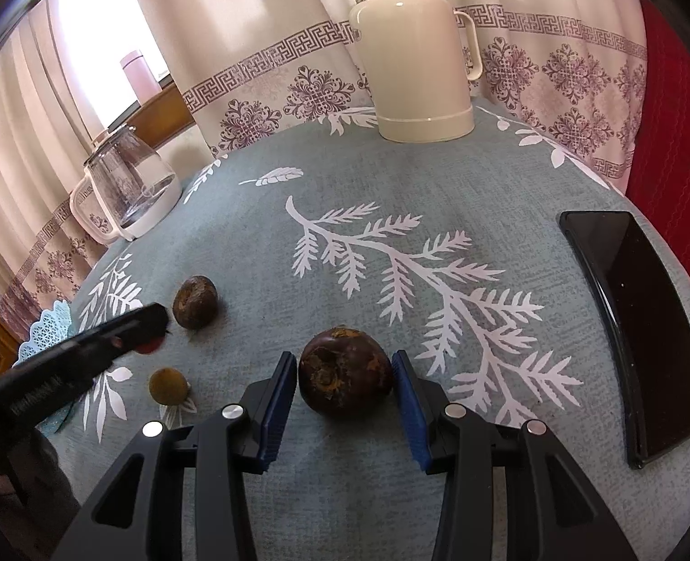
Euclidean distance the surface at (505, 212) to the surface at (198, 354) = 0.241 m
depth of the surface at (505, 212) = 0.173 m
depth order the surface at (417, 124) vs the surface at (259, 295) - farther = the surface at (417, 124)
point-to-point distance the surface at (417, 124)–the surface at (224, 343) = 0.288 m
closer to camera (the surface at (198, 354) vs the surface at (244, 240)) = the surface at (198, 354)
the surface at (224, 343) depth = 0.173 m
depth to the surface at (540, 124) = 0.479 m
